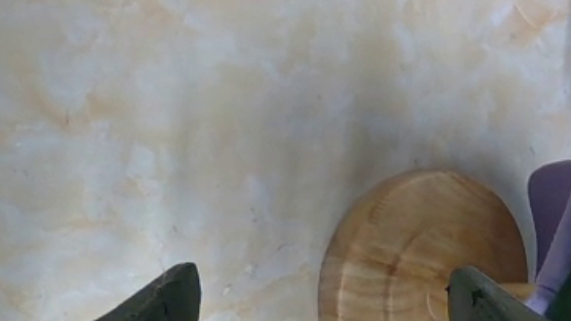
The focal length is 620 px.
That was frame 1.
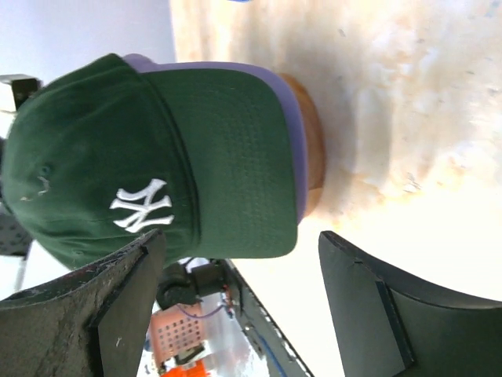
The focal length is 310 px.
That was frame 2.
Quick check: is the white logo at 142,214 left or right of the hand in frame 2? Left
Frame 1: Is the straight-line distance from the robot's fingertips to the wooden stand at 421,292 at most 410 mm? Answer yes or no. Yes
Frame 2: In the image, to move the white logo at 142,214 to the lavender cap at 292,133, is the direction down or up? Up
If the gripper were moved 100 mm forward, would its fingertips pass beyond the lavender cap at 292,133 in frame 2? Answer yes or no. Yes
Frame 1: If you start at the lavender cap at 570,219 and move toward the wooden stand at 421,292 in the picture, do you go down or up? Down
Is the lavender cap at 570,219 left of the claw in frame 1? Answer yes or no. No
